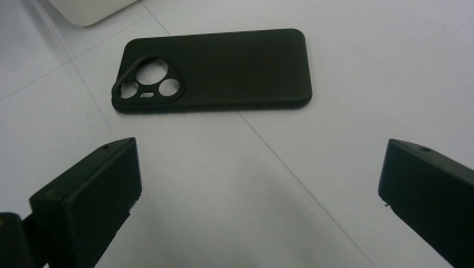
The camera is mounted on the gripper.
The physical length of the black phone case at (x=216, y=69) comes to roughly 6 in.
